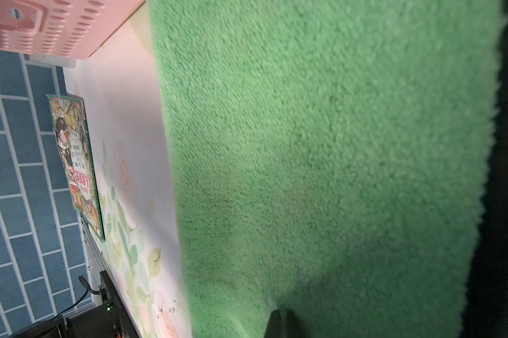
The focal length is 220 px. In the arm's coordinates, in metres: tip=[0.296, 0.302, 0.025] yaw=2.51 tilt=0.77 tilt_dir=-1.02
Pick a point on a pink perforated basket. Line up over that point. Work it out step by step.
Pink perforated basket: pixel (57, 23)
Going straight down, the gripper lands at: (282, 312)
Gap right in the image ≈ -0.199 m
Gap up in the image ≈ 0.155 m
Image right, in the arm's axes = (cos(yaw), sin(yaw)) = (cos(2.51), sin(2.51)) = (-0.807, 0.590)
Image up, in the arm's axes = (-sin(yaw), cos(yaw)) = (-0.590, -0.807)
Move = gap right · image right + gap up · image up = -0.199 · (-0.807, 0.590) + 0.155 · (-0.590, -0.807) = (0.069, -0.242) m
Target = tip + move = (0.296, 0.302) + (0.069, -0.242) = (0.365, 0.060) m
Distance to move = √(0.069² + (-0.242)²) = 0.252 m
Lined up before the move (within 0.02 m)? 0.252 ≥ 0.02, so no
